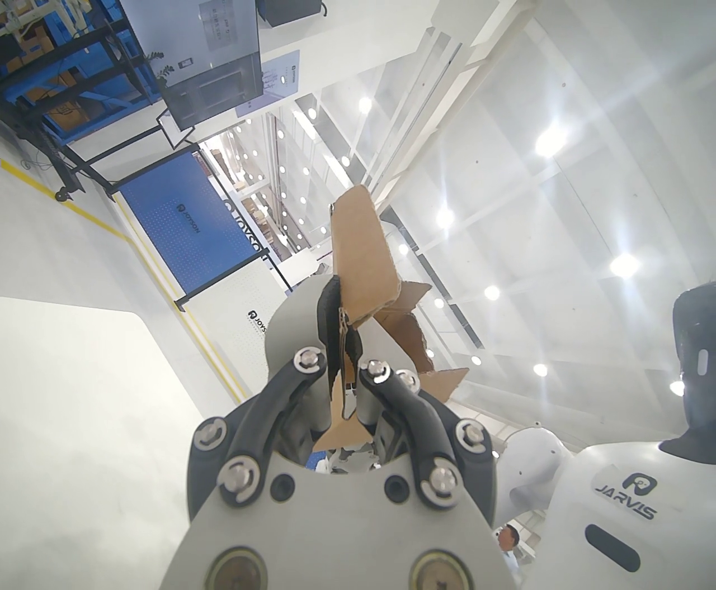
**Question:** Can you estimate how far the surface at <86, 436> is from the surface at <230, 208>? I need it in meters. Format: JSON
**Answer:** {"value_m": 3.23}

**Question:** closest to cam between the surface at <468, 306> and the surface at <475, 488>? Format: JSON
**Answer:** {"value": "surface at <475, 488>"}

**Question:** What's the length of the vector from the surface at <589, 344> to the surface at <475, 488>? I need it in meters. Format: JSON
**Answer:** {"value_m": 5.39}

**Question:** So is the surface at <549, 271> further from the camera than 5.9 m, would you say? Format: JSON
**Answer:** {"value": false}

**Question:** I want to know how far the surface at <625, 199> is from the camera. I need it in meters. Format: JSON
**Answer:** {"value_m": 3.00}

**Question:** Tell me whether the surface at <589, 344> is closer to the camera than the surface at <230, 208>. Format: JSON
**Answer:** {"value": false}

**Question:** Please tell me the depth of the surface at <86, 436> as seen from the camera. I need it in meters. Format: JSON
**Answer:** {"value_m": 0.30}

